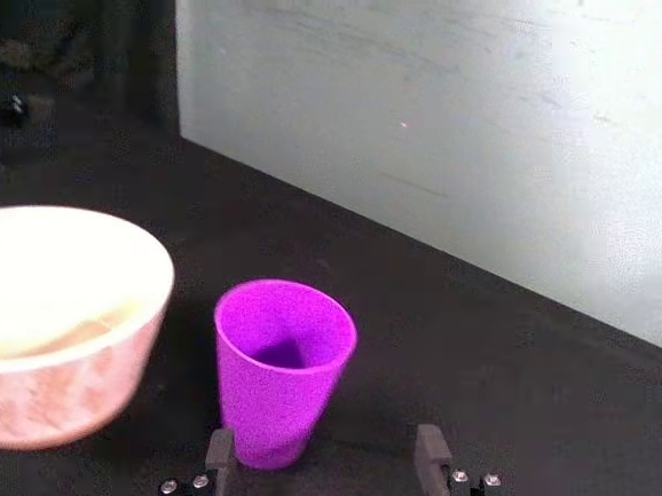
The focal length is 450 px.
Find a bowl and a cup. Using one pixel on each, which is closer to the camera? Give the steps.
Bowl: at (49, 297), depth ≈ 27.5 cm
Cup: at (286, 337), depth ≈ 24.6 cm
Comparison: 24.6 < 27.5
Closer to the camera: cup
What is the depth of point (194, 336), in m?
0.315
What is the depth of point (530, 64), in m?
0.613
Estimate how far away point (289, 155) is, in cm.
89.2
